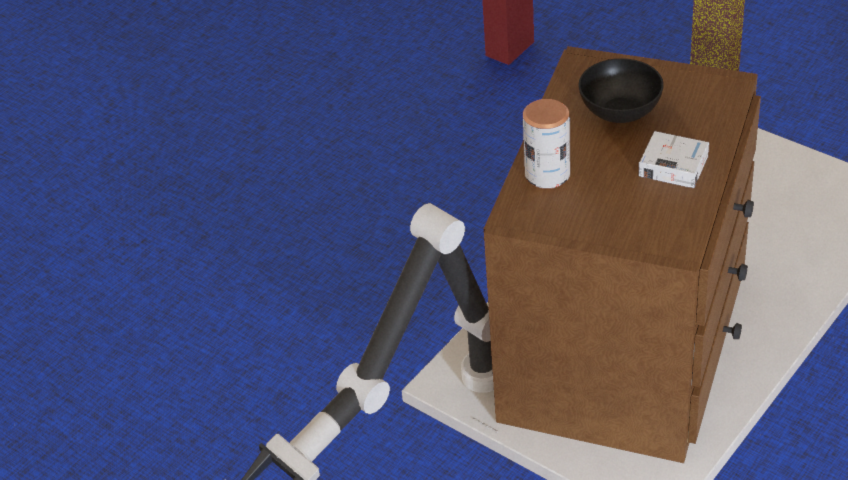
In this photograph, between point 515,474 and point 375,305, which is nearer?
point 515,474

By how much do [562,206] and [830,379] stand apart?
144.2cm

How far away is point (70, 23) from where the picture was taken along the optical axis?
15.399 feet

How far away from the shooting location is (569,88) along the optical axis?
2.481 metres

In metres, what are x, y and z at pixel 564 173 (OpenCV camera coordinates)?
(0.205, -0.097, 2.304)

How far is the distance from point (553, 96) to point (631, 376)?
454mm

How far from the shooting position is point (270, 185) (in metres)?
4.102

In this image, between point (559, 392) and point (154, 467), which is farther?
point (154, 467)

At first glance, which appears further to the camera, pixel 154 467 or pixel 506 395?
pixel 154 467

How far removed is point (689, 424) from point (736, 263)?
0.304 m

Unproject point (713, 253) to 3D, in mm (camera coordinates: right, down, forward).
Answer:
(407, 19, 2224)

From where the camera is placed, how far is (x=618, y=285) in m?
2.240

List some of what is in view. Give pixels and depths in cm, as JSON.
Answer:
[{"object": "box", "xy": [673, 159], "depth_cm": 230.1}, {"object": "can", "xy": [546, 143], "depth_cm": 225.1}]

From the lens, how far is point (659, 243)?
2217mm

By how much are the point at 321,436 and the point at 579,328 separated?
41.0 centimetres

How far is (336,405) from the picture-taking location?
7.640 feet

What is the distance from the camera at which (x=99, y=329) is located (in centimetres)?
377.1

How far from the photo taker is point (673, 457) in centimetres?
246.1
